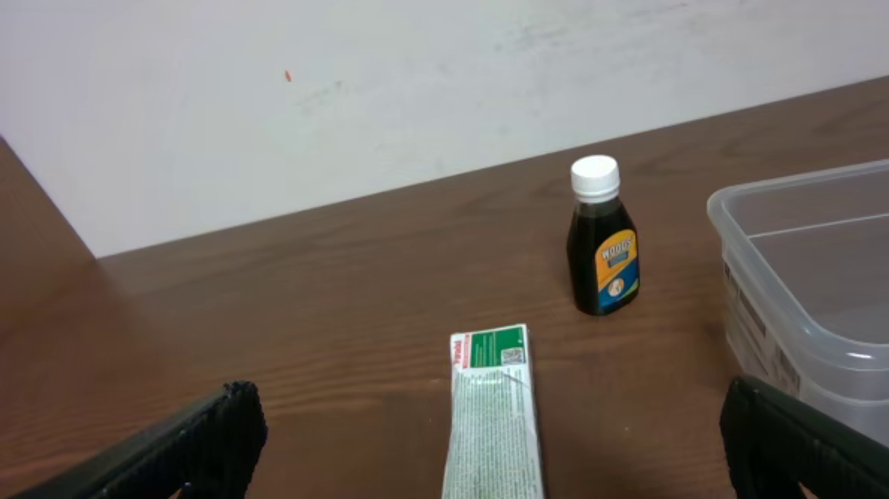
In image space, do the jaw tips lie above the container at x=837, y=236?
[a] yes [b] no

[b] no

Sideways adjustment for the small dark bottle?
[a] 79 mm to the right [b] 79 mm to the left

[a] 79 mm to the right

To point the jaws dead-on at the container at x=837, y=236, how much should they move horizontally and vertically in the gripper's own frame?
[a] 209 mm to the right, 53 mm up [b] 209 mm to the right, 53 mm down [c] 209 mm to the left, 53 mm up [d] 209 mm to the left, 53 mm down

[b] 209 mm to the right, 53 mm down

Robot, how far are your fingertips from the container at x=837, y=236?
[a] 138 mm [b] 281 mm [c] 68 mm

[b] 281 mm

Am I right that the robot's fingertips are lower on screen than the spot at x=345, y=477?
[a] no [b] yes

[a] no

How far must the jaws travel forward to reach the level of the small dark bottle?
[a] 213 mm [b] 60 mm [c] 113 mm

[a] 213 mm

